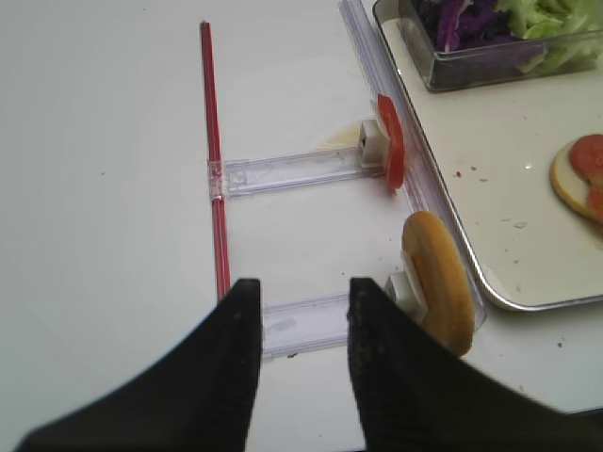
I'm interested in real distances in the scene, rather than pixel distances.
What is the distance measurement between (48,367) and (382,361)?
1.053 ft

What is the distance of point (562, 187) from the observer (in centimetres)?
37.8

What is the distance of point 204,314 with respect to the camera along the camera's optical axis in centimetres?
34.2

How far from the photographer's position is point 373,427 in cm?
9.2

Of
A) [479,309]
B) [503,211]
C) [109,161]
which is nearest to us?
[479,309]

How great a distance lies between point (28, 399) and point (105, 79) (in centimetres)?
31.5

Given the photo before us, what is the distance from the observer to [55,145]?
438mm

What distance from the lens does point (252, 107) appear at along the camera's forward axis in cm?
45.8

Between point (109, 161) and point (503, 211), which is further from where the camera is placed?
point (109, 161)

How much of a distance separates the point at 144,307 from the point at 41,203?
14.3 cm

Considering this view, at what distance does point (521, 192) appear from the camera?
1.280ft

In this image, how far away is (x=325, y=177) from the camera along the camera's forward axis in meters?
0.408

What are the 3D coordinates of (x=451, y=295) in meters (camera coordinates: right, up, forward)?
(0.082, -0.050, 0.255)

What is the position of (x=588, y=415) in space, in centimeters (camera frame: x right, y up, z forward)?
(18.4, -13.6, 29.8)

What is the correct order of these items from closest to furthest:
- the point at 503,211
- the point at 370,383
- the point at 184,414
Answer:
the point at 184,414, the point at 370,383, the point at 503,211

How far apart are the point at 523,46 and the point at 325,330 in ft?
1.033

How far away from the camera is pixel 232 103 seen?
1.515ft

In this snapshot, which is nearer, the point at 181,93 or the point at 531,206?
the point at 531,206

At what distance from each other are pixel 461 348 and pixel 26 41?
547 millimetres

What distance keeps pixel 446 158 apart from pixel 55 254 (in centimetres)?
33.9

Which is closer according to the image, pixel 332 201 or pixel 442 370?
pixel 442 370

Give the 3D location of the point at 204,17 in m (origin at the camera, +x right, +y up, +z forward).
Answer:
(-0.113, 0.217, 0.539)

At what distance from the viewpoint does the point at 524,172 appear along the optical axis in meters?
0.401
